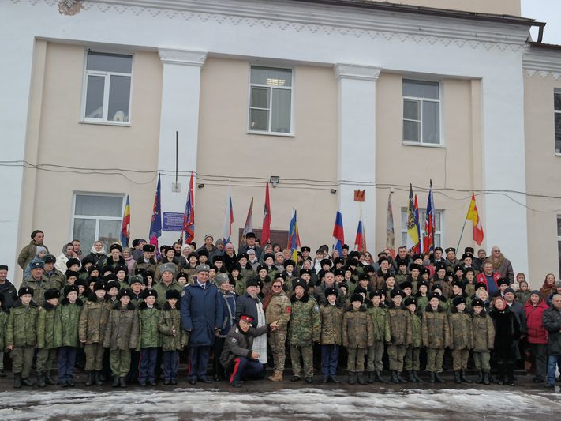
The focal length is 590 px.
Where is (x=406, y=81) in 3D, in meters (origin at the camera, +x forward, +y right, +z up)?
(15.61, 3.35, 3.41)

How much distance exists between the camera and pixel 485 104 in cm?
1537

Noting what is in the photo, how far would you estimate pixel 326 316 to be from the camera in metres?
9.57

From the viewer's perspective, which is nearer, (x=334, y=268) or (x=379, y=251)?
(x=334, y=268)

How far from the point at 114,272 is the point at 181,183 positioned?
14.1 feet

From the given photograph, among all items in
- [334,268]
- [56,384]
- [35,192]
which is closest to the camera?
[56,384]

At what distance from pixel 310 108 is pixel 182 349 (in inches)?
305

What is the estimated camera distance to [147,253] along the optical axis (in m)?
10.9

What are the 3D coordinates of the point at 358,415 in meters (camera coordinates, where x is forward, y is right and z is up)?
(7.46, 0.99, -2.60)

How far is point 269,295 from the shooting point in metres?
9.89

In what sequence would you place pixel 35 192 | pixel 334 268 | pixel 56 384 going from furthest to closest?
1. pixel 35 192
2. pixel 334 268
3. pixel 56 384

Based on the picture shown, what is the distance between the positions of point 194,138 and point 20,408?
7924 mm

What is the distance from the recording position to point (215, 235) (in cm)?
1401

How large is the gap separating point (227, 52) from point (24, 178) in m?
5.60

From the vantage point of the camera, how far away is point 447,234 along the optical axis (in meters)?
15.1

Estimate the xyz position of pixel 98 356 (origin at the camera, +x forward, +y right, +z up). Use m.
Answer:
(8.86, -2.76, -2.21)

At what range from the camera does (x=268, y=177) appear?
14372 millimetres

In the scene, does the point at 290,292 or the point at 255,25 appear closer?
the point at 290,292

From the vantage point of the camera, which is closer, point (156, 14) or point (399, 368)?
point (399, 368)

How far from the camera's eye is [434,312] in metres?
10.0

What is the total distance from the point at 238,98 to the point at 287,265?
5.54 m

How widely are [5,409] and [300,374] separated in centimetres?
443

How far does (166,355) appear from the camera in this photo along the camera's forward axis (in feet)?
29.8
